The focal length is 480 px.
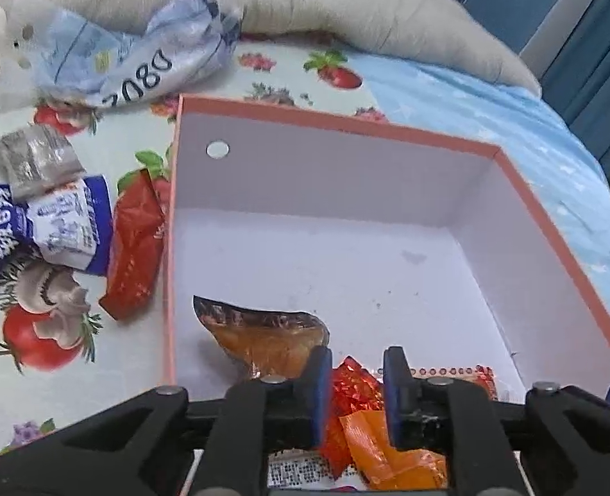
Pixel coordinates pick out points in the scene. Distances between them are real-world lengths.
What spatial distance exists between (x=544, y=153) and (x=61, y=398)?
2.506 feet

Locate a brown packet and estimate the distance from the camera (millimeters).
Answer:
[265, 335], 303 millimeters

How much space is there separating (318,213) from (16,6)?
42.6 centimetres

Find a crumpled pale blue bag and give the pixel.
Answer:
(131,49)

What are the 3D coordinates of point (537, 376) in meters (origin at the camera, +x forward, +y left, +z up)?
(0.370, -0.198, -0.112)

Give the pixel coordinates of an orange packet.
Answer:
(394, 453)

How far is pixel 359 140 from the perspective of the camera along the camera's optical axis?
404mm

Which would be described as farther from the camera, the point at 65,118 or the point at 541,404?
the point at 65,118

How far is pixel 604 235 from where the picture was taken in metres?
0.61

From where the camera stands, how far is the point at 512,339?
40.5 cm

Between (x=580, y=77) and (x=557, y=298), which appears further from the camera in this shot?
(x=580, y=77)

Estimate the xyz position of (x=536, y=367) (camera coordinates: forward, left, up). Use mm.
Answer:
(372, -198, -104)

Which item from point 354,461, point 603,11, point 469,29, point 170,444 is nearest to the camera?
point 170,444

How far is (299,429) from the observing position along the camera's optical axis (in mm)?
93

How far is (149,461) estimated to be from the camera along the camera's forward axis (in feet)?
0.24

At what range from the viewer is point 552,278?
0.36 m

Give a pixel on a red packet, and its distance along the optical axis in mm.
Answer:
(137, 245), 349 mm

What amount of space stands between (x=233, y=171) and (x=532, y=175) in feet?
1.54

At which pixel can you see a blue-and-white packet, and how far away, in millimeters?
(22, 235), 318 millimeters

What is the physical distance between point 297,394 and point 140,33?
0.61 metres

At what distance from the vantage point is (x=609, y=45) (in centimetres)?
178.7

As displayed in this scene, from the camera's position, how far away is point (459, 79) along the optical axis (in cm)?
76.6
